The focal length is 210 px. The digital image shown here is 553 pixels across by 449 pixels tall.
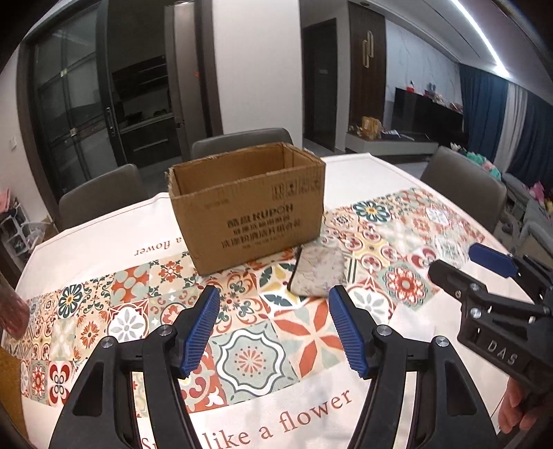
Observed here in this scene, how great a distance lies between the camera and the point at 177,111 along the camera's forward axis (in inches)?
49.64

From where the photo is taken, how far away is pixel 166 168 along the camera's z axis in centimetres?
275.8

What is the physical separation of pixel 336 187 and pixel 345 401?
50.9cm

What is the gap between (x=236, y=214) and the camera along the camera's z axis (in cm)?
29.1

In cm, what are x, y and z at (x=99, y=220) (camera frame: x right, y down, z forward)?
(-55.5, -4.5, 50.7)

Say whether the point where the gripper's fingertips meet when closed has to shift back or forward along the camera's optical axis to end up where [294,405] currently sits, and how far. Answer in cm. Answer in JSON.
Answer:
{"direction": "forward", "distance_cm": 5.6}

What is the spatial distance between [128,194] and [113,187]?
6.4 cm

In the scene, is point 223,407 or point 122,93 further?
point 122,93

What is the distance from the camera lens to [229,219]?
0.959 ft

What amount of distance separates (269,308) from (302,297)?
0.175 ft

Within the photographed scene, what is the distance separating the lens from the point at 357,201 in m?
0.506

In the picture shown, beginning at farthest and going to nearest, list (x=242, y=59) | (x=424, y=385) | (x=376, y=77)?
1. (x=376, y=77)
2. (x=242, y=59)
3. (x=424, y=385)

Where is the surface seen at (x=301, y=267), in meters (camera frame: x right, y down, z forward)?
(0.044, 0.053, 0.338)

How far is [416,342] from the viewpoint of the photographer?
0.068 meters

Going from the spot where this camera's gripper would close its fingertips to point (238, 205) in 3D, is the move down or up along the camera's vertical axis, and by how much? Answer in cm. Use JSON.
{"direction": "up", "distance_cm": 7.5}

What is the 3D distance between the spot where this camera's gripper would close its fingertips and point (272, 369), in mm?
161

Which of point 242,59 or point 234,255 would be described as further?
point 242,59

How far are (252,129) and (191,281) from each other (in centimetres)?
128.0

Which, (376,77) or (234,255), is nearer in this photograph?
(234,255)

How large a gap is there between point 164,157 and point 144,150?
14.21 inches

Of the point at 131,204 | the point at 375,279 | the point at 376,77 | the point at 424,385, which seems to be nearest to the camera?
the point at 424,385

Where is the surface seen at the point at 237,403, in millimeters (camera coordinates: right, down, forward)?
(-43, 198, 189)

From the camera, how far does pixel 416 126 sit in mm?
2571

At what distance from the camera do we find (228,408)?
0.184 metres

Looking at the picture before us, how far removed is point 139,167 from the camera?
2766mm

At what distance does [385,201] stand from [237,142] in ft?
1.669

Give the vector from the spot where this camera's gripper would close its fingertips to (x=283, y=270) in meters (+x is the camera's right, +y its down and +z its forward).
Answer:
(0.016, 0.024, 0.218)
